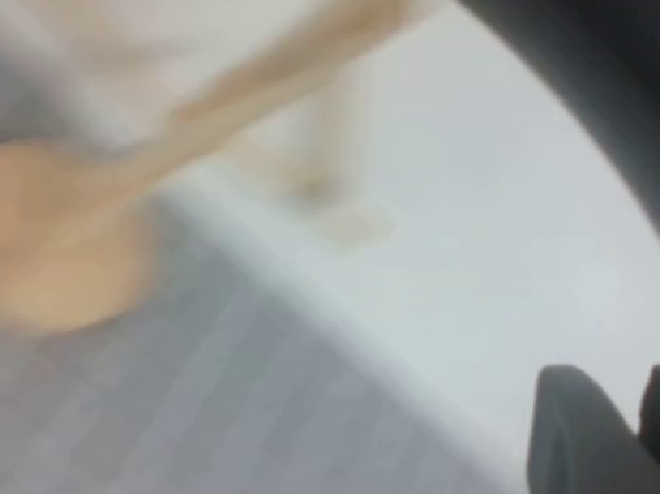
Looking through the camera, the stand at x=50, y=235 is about 46 centimeters away.
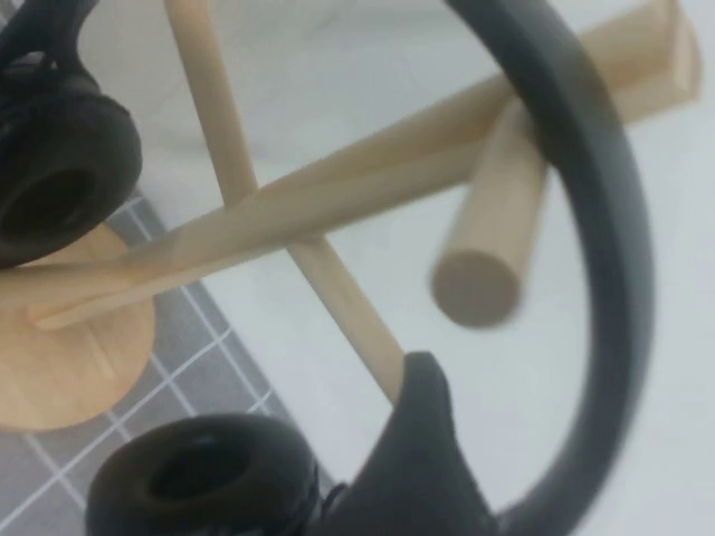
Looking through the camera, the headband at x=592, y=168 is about 11 centimeters away.
